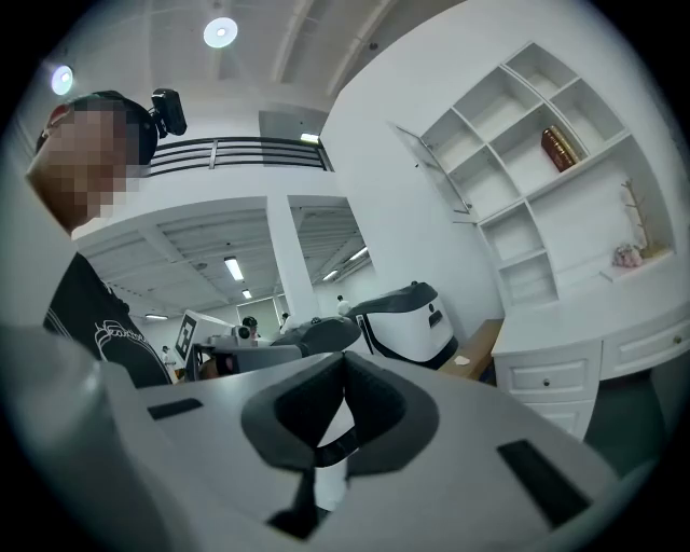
**Determine whether the spot at (238, 275) or the spot at (329, 127) is closer to the camera. Use a full sentence.**
Looking at the spot at (238, 275) and the spot at (329, 127), the camera sits closer to the spot at (329, 127).

**Estimate the distance from the camera to the spot at (403, 297). [feet] No need to be exact. Use a full sentence.**
The camera is separated from the spot at (403, 297) by 3 feet.

**how far is the spot at (395, 261) from the spot at (403, 297) in real life
[feet] No need to be exact. Use a full sentence.**
The segment joining the spot at (403, 297) and the spot at (395, 261) has a length of 2 feet.

**The spot at (339, 212) — depth? [feet] No need to be exact. Use a full sentence.**
The spot at (339, 212) appears at a camera distance of 9 feet.

